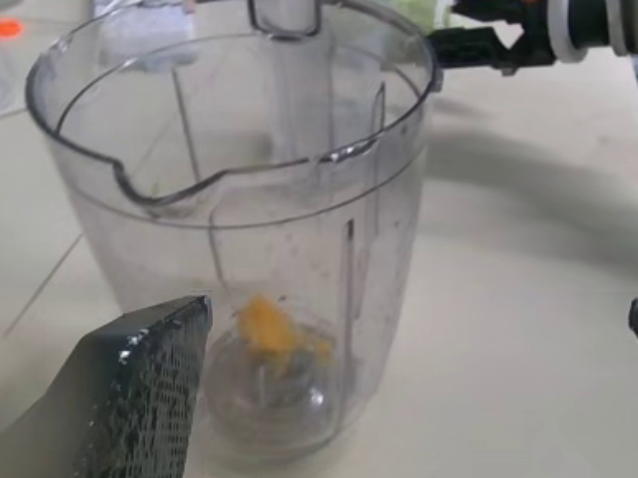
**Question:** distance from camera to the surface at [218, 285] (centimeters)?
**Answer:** Approximately 19.7 centimeters.

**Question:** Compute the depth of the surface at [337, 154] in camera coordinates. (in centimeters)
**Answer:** 16.8 centimeters from the camera.

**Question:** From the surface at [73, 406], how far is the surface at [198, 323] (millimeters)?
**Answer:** roughly 33 millimeters

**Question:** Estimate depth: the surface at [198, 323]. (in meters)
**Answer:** The surface at [198, 323] sits about 0.096 meters away.

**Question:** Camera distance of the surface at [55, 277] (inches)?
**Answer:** 15.7 inches.

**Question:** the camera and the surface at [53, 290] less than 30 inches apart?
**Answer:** yes

